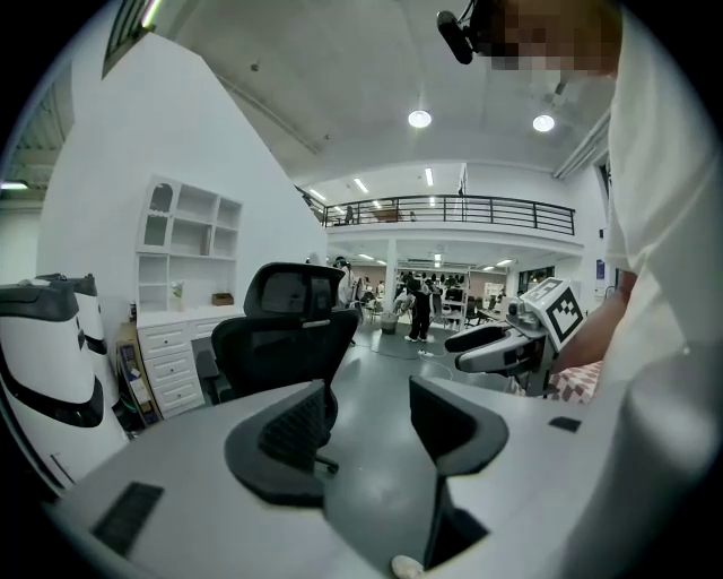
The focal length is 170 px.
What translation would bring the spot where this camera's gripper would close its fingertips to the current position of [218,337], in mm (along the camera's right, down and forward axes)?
(-354, 62, 219)

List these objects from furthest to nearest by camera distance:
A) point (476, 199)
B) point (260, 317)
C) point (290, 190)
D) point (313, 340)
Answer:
point (476, 199) > point (290, 190) > point (313, 340) > point (260, 317)

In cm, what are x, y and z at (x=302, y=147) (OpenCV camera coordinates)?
(-234.1, -543.0, 520.9)

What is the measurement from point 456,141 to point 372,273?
5.917 m

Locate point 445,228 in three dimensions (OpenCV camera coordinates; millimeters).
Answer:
(2172, -1602, 4128)

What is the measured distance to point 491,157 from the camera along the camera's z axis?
345.7 centimetres

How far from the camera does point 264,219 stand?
77.96 inches

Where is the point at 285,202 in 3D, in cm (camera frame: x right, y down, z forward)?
(-119.2, -132.0, 231.0)

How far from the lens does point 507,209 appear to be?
3.544 m

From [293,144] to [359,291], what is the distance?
6.352 meters

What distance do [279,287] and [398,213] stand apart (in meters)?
5.086

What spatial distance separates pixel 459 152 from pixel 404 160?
1699 mm

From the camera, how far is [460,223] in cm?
398.7

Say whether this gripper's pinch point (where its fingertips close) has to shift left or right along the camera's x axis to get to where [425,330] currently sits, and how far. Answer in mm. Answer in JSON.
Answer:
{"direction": "right", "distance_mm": 1160}

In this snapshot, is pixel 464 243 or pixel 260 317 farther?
pixel 464 243

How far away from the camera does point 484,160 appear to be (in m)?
3.588

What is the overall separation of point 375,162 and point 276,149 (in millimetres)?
4052

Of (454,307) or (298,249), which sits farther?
(454,307)

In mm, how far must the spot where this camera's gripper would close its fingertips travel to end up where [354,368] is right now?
2256

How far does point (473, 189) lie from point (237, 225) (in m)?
5.574

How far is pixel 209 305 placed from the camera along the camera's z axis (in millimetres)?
1454

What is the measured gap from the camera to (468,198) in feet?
13.276

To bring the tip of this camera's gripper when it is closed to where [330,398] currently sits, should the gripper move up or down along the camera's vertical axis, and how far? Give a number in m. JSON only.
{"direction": "down", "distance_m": 0.474}

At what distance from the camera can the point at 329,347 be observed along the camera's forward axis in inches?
24.44

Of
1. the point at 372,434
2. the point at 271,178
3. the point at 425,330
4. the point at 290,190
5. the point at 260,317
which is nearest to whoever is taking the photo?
the point at 260,317

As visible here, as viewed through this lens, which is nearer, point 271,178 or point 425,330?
point 271,178

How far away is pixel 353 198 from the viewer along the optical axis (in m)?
8.079
